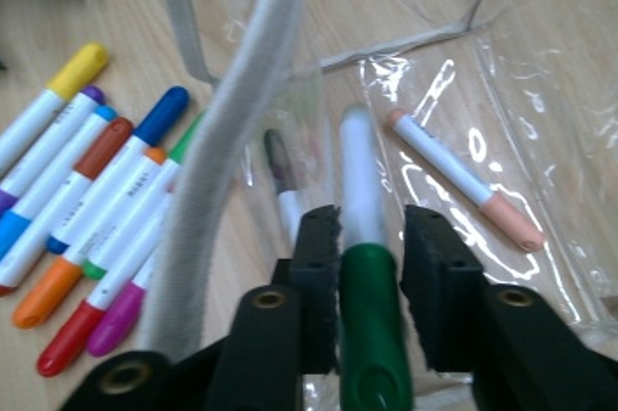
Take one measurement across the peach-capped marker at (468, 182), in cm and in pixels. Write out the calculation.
True size ≈ 13.6 cm
Edge pixels: (391, 112), (540, 247)
Size in the image = sqrt((540 - 391)^2 + (247 - 112)^2) = 201 px
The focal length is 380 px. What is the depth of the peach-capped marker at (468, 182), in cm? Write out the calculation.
Distance = focal length * true size / size in the image = 380 * 13.6 / 201 = 25.7 cm
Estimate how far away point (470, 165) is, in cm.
27.0
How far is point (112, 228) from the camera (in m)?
0.24
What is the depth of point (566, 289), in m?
0.25
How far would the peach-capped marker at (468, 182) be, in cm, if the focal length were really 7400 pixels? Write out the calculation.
Distance = focal length * true size / size in the image = 7400 * 13.6 / 201 = 500.7 cm
